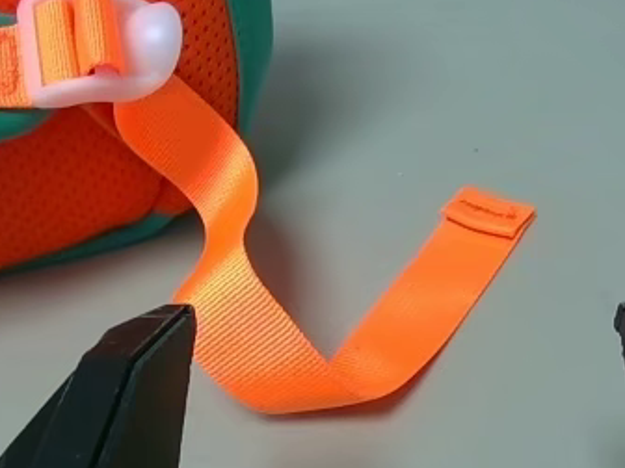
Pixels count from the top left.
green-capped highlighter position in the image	Not visible
